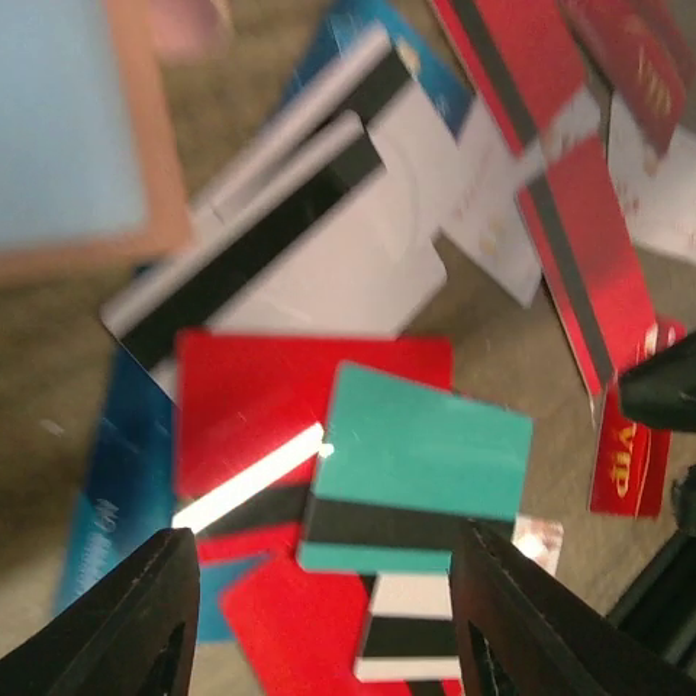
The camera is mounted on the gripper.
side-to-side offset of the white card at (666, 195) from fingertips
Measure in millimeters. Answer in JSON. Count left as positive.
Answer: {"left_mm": -146}
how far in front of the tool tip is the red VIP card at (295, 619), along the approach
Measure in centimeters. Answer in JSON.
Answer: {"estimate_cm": 3.3}
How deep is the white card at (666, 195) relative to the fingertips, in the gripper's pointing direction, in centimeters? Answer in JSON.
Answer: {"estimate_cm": 17.4}
